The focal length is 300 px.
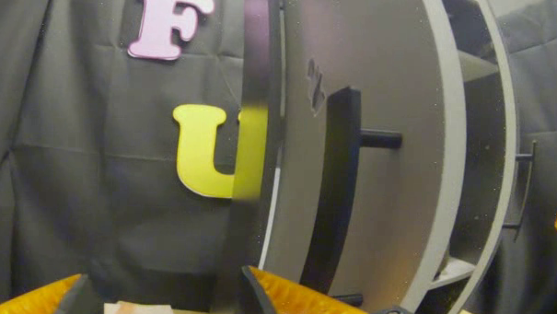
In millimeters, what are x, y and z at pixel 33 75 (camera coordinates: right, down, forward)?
(-809, -318, 702)

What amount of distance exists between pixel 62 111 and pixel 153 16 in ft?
1.803

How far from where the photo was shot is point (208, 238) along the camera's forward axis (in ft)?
3.074

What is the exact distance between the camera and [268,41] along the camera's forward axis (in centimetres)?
38.5

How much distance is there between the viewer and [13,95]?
24.86 inches

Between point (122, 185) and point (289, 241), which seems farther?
point (122, 185)

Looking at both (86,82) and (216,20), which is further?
(216,20)

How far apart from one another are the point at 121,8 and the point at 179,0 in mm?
236

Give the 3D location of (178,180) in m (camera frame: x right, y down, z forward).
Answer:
(-0.328, 0.090, 0.931)

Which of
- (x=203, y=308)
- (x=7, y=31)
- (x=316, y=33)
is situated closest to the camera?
(x=316, y=33)

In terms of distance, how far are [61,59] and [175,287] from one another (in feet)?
3.320

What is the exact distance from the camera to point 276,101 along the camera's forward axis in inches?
15.03

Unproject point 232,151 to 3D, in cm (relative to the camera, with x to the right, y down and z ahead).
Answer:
(-15.8, -2.1, 100.7)

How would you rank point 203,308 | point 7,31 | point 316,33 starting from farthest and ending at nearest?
point 203,308 → point 7,31 → point 316,33

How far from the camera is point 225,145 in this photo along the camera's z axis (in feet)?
3.277

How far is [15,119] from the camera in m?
0.659

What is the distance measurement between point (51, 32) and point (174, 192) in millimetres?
825

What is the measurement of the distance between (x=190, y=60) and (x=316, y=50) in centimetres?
82.4

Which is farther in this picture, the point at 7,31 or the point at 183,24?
the point at 183,24

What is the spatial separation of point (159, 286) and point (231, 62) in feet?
3.128

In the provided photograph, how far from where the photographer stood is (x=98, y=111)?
826 millimetres

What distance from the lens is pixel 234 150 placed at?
3.316 ft

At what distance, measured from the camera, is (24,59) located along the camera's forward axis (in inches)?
25.79
